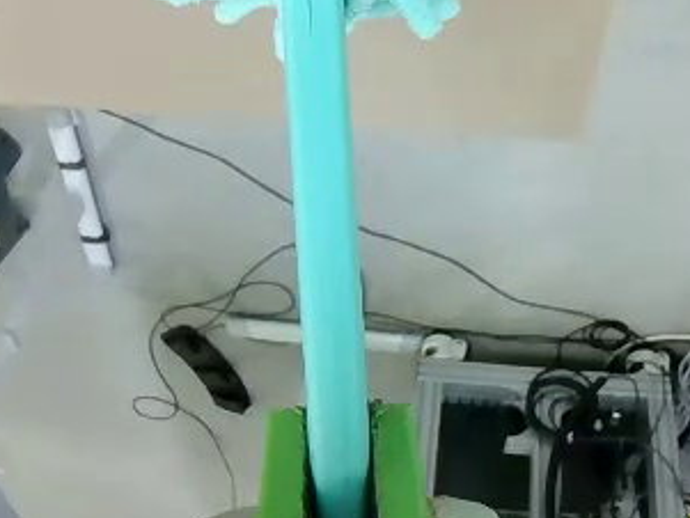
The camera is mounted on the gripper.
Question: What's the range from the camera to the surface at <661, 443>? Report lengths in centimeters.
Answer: 169.6 cm

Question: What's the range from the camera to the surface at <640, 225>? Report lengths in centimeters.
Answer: 162.2 cm

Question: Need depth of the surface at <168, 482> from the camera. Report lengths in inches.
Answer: 108.7 in

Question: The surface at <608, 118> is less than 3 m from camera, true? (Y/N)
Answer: Y

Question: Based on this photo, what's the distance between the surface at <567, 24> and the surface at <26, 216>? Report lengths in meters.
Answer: 1.727 m

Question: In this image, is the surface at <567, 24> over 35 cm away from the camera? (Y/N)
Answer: Y

